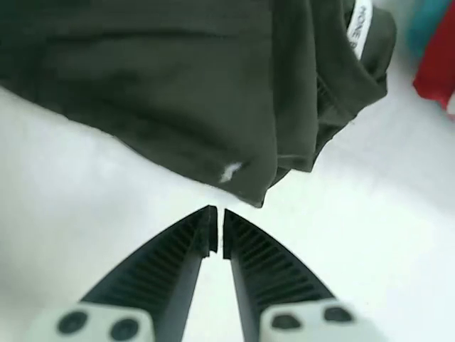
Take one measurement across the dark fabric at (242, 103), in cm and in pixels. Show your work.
True size ≈ 17.2 cm
Endpoints: (35, 103), (372, 103)
Apparent size = 372 − 35 = 337 px
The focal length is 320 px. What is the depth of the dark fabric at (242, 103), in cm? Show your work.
Depth = focal length × true size / apparent size = 320 × 17.2 / 337 = 16.3 cm
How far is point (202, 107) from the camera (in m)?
0.162
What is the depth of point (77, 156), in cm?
17.5
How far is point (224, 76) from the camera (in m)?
0.161
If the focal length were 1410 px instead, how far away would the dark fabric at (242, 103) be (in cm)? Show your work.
Depth = focal length × true size / apparent size = 1410 × 17.2 / 337 = 72.0 cm
